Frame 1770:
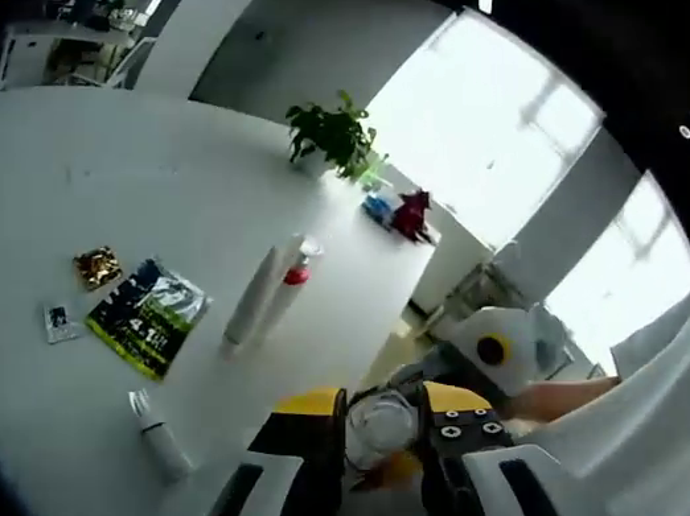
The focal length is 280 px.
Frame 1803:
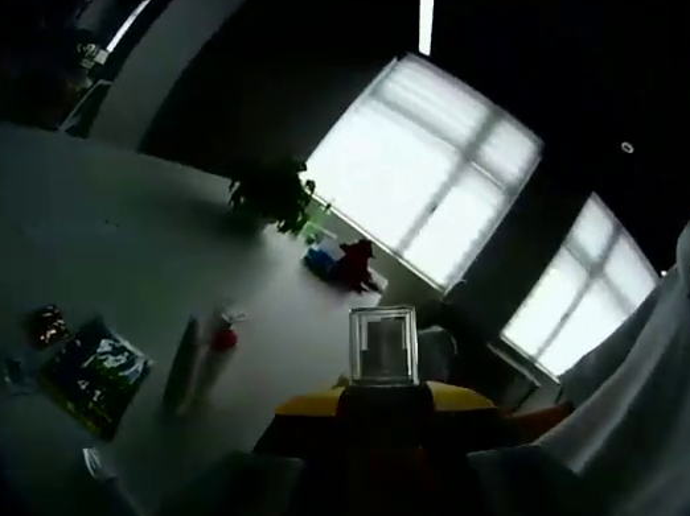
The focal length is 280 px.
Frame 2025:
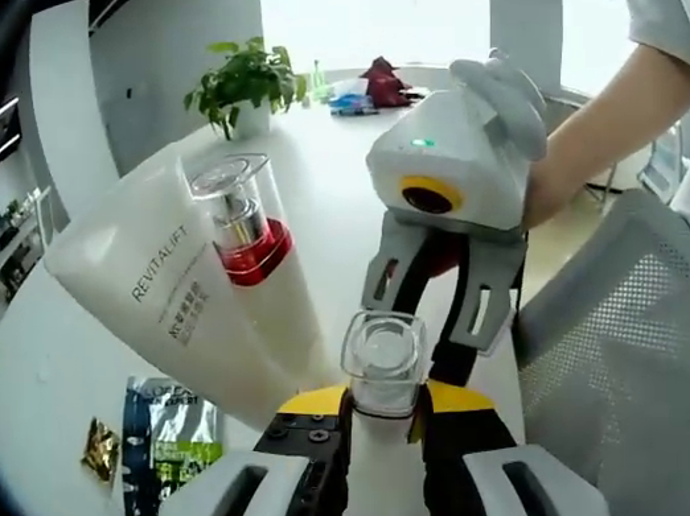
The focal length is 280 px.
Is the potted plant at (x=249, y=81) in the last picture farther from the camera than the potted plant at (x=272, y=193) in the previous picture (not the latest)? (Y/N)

N

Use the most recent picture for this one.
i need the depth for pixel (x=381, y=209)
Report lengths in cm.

38.4 cm

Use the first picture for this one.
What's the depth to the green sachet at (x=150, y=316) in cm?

28.4 cm

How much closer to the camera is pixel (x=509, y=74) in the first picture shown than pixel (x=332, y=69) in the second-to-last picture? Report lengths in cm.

60.3 cm

